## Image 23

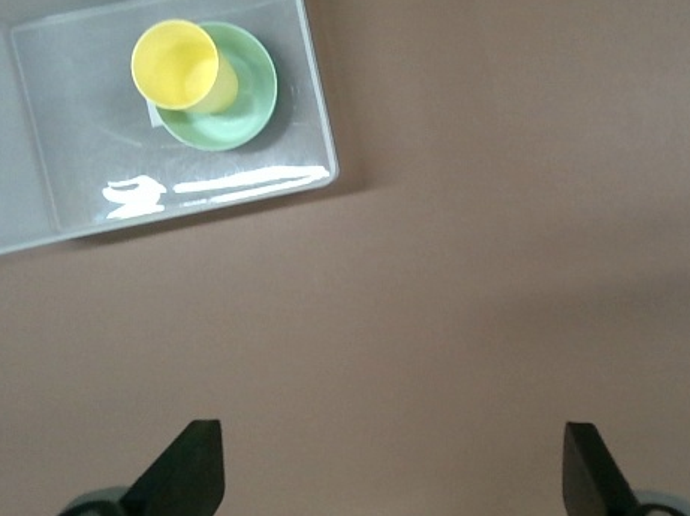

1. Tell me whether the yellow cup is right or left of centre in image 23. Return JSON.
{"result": "left"}
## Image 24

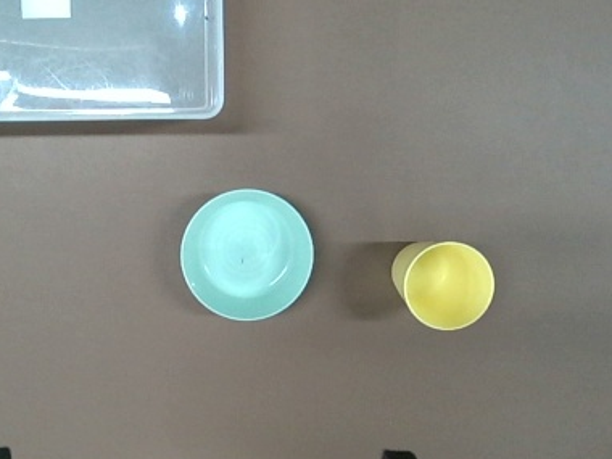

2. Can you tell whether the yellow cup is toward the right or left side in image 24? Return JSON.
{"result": "right"}
